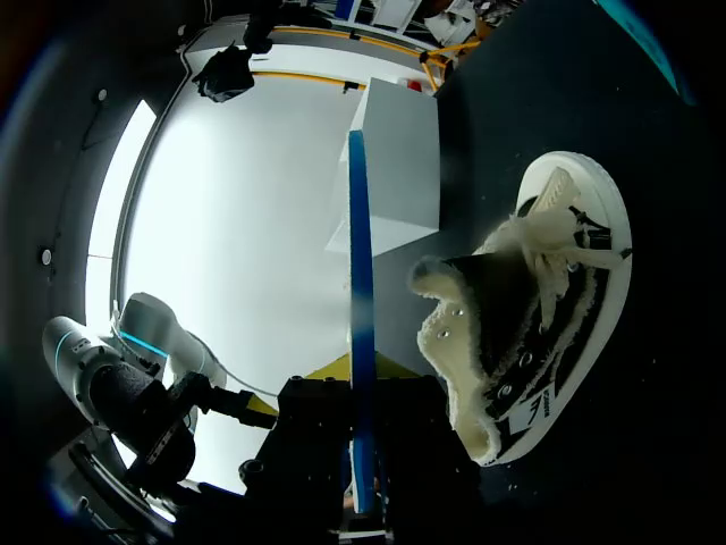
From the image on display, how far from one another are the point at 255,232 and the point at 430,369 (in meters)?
1.47

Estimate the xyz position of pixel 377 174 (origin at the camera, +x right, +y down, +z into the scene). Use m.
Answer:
(0.018, -0.139, 0.331)

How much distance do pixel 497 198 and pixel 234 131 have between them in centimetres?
187.8

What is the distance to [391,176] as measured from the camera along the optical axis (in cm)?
33.7

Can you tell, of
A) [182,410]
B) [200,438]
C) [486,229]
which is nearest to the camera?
[182,410]

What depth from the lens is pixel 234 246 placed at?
4.728 ft

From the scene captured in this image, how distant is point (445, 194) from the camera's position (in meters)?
0.34

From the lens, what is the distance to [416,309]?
0.39 metres

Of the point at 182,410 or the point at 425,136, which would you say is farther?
the point at 425,136

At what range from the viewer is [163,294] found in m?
1.32

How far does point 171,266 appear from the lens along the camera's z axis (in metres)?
1.34

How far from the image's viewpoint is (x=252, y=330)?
4.814 feet

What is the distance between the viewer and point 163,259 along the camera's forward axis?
132.1 cm

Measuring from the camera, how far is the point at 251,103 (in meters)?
1.38

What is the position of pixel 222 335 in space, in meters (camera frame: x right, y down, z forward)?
(-0.985, 0.456, 1.410)

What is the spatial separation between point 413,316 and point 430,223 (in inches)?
6.25

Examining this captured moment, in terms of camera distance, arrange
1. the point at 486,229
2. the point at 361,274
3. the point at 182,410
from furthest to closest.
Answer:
the point at 486,229 → the point at 182,410 → the point at 361,274

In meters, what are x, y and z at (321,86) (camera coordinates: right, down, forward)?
(-0.336, -1.418, 1.441)

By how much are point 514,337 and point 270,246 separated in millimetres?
1575

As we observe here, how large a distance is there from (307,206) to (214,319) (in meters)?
1.02

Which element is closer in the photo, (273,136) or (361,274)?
(361,274)

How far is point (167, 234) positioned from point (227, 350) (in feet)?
3.20
